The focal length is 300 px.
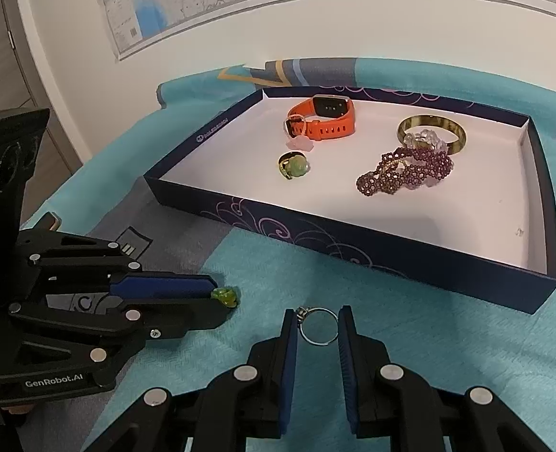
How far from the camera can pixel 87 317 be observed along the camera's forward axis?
4.06 inches

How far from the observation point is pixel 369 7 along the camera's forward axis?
26.7 cm

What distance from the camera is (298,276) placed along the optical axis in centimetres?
16.2

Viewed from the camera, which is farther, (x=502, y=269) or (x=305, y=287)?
(x=305, y=287)

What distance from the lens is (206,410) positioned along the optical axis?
0.06 meters

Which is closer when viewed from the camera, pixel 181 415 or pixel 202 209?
pixel 181 415

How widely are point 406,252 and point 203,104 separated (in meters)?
0.46

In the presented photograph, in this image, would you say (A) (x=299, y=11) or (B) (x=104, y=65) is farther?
(B) (x=104, y=65)

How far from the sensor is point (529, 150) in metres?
0.17

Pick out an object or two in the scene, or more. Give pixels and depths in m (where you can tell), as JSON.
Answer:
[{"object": "orange watch", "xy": [323, 117]}, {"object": "purple bead bracelet", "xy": [404, 173]}, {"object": "thin silver ring", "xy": [317, 326]}, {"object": "dark blue tray", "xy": [361, 245], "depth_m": 0.141}, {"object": "green flower ring", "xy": [295, 165]}, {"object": "amber bangle", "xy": [430, 121]}]

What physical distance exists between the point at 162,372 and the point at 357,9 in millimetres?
400

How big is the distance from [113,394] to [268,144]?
24.4 centimetres

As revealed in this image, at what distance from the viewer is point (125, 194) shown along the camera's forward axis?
297 mm

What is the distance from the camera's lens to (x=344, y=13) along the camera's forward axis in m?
0.29

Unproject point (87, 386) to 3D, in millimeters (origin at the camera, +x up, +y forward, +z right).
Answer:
(-61, 86, -79)

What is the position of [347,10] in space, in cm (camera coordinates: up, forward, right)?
(26.8, 28.4, 7.5)

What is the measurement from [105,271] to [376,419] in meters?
0.15

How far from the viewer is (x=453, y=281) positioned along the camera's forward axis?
0.397ft
